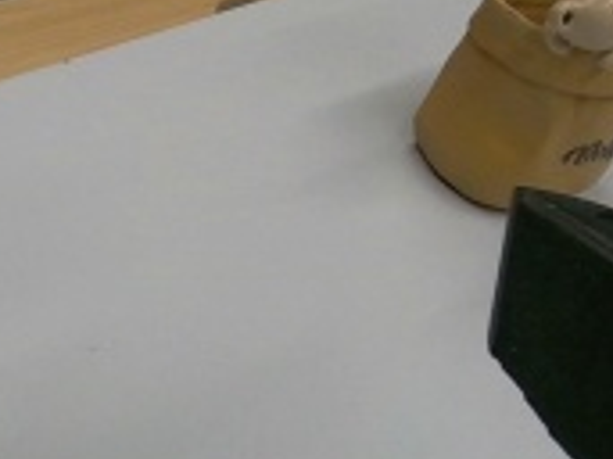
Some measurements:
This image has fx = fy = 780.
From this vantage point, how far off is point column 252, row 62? 398 mm.
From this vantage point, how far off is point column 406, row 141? 376 mm.
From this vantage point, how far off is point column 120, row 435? 231 mm.
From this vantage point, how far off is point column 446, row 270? 320 mm.
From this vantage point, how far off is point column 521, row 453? 267 mm.
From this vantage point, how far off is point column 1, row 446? 217 mm.
